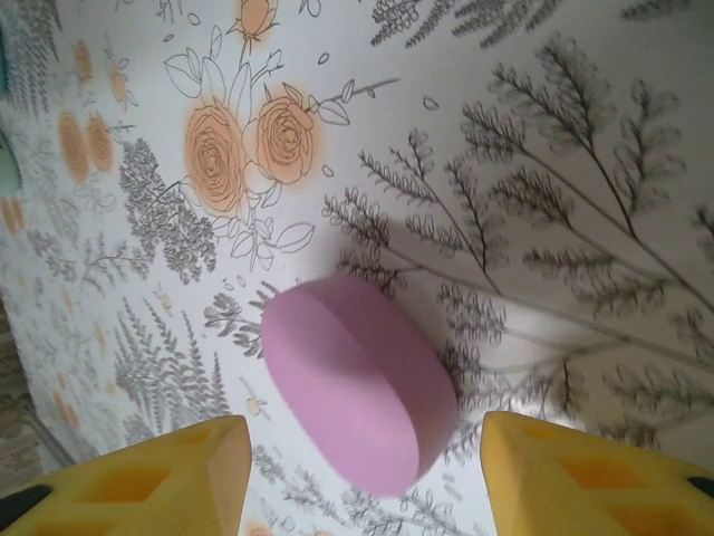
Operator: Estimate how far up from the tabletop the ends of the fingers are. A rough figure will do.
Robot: 3cm
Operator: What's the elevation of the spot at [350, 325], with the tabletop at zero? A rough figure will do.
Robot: 2cm
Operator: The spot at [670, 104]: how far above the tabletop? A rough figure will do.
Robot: 0cm
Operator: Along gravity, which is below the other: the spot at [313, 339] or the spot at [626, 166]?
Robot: the spot at [626, 166]
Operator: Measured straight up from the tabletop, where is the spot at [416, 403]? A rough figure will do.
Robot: 2cm
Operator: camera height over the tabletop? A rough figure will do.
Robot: 9cm
